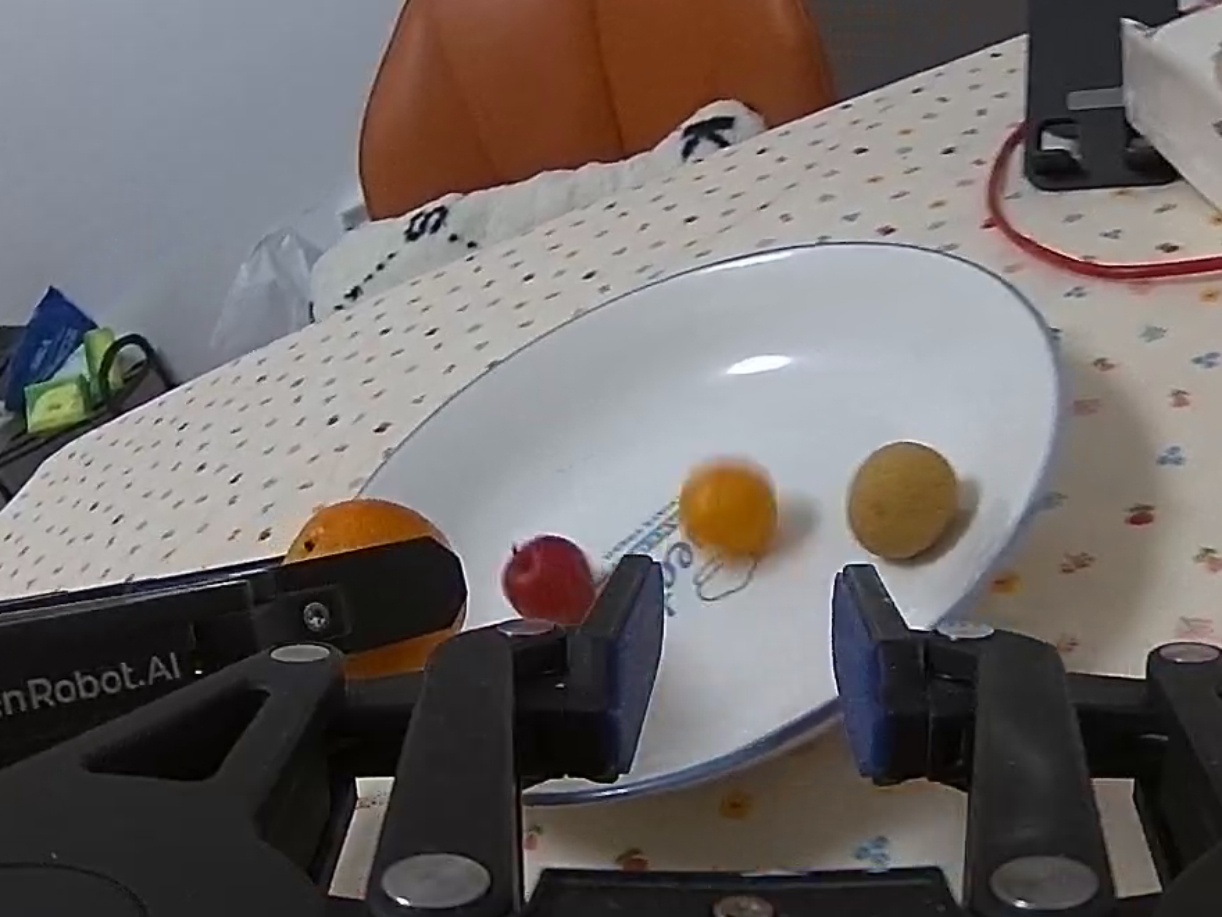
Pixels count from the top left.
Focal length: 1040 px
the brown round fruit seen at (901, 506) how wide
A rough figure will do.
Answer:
3 cm
